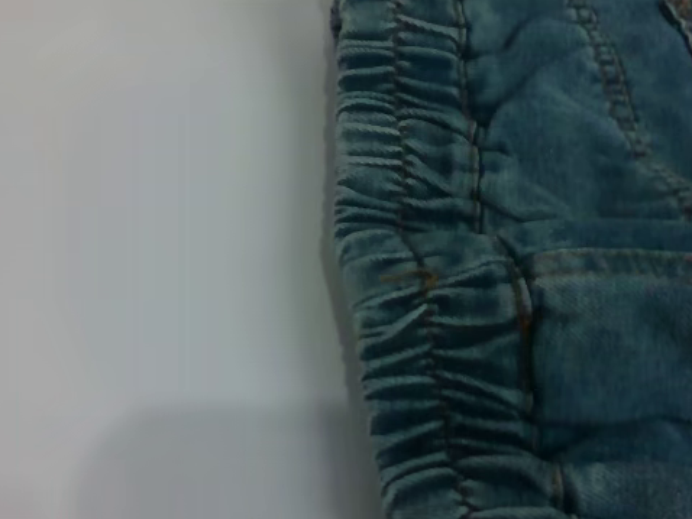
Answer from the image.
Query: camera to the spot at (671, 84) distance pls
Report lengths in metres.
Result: Roughly 0.298 m.
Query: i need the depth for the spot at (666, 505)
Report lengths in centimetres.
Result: The depth is 21.1 cm.
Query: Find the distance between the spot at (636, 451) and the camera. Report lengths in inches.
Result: Depth: 8.7 in.
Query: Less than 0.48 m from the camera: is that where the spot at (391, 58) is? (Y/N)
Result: Y
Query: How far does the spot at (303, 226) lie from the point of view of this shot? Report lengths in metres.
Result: Depth: 0.256 m.
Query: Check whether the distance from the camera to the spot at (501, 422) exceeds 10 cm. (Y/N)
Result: Y
